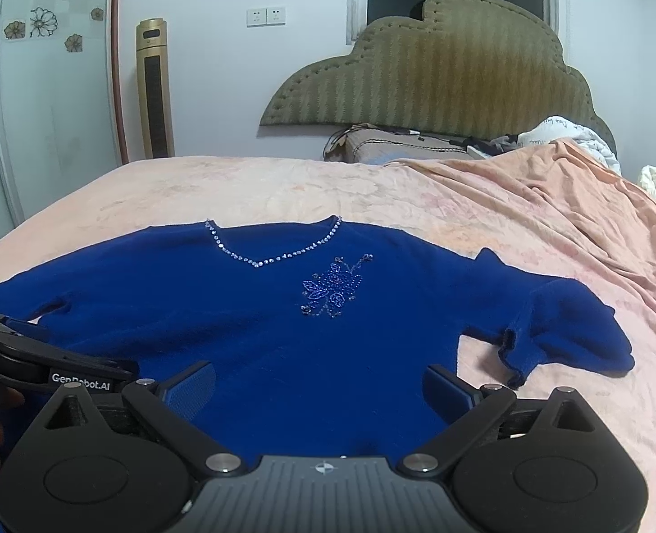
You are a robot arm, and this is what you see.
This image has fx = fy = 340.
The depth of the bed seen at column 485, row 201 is 0.568 m.
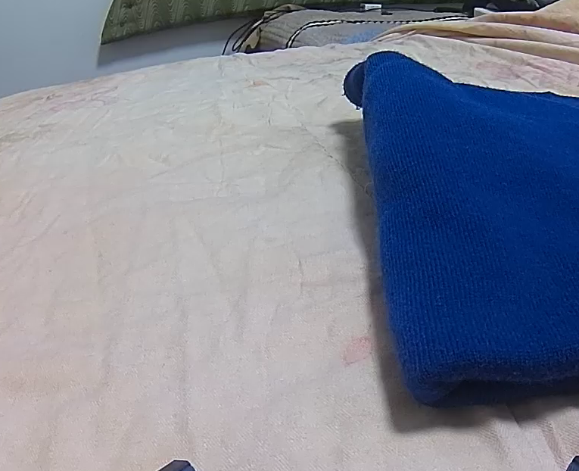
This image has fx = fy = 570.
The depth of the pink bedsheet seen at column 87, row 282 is 0.250 m.
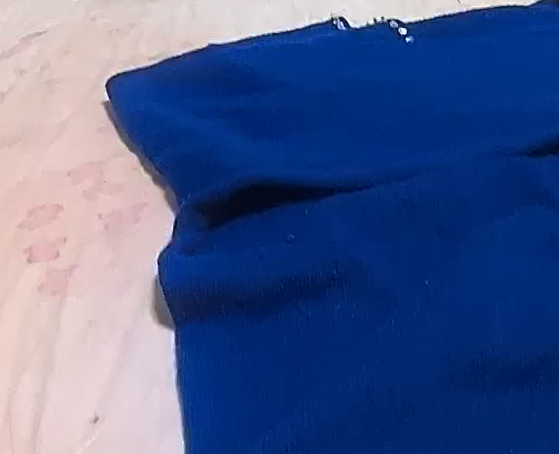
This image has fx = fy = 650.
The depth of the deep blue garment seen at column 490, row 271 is 0.233 m.
